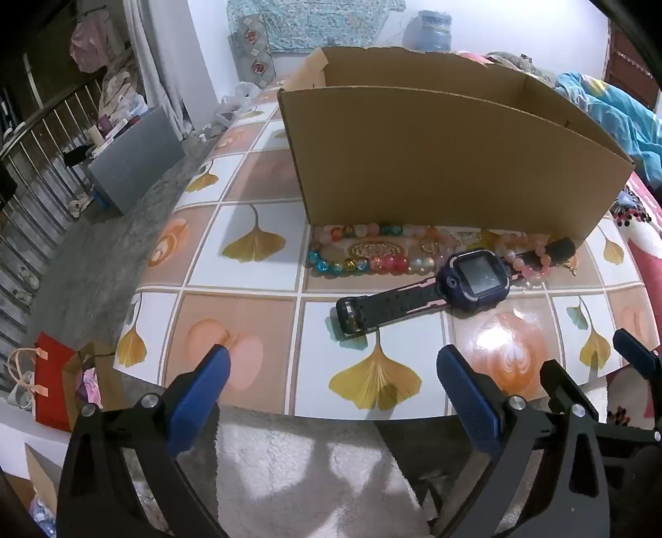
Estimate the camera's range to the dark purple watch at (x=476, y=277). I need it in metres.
0.153 m
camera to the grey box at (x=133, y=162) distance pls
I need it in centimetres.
96.4 cm
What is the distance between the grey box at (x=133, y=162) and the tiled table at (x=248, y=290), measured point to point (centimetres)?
144.0 cm
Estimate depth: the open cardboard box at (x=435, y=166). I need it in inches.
5.6 in
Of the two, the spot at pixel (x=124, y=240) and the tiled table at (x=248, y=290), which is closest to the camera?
The tiled table at (x=248, y=290)
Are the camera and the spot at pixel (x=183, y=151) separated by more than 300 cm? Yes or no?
No
